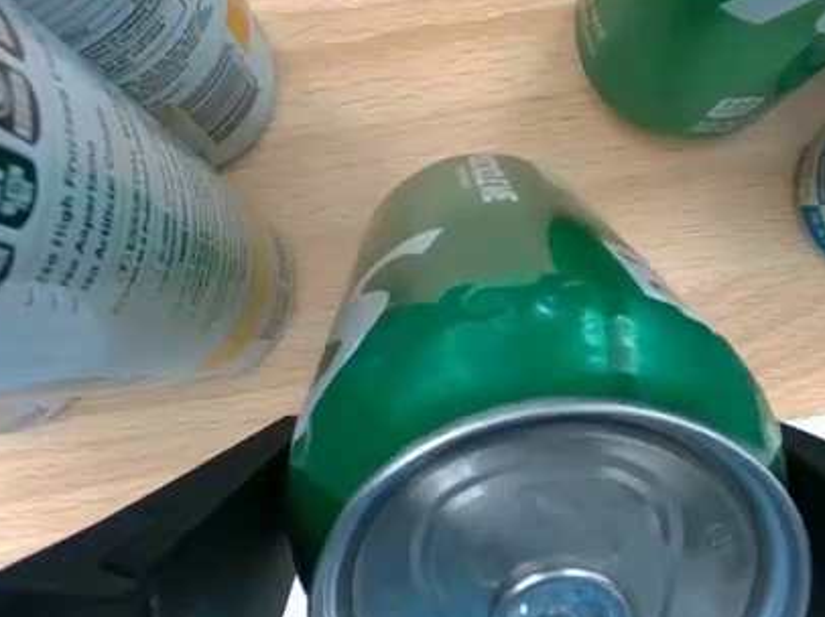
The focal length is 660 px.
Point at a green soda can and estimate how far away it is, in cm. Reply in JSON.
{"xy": [547, 526], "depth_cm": 7.3}
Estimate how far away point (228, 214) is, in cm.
13.2
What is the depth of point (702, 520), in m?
0.073
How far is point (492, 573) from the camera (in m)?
0.075
